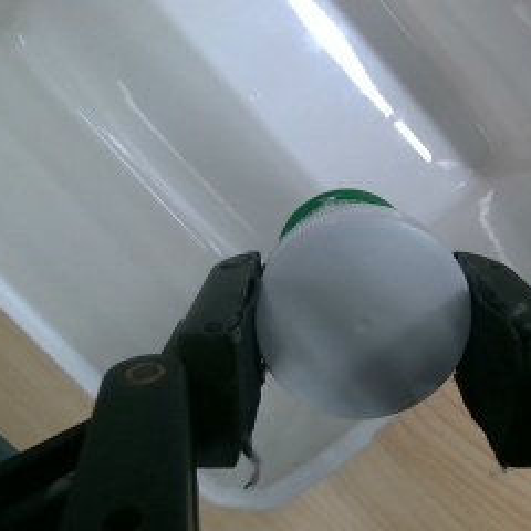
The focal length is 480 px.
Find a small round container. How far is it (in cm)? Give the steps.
Position in the image: (359, 310)
Edges: (315, 401), (411, 219)
Size in the image = √((411 − 315)² + (401 − 219)²) = 206 px
Physical size ≈ 3.6 cm
Distance = focal length × physical size ÷ size in the image = 480 × 3.6 ÷ 206 = 8.4 cm
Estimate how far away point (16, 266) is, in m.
0.150
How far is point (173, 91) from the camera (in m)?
0.243
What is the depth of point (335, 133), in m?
0.244
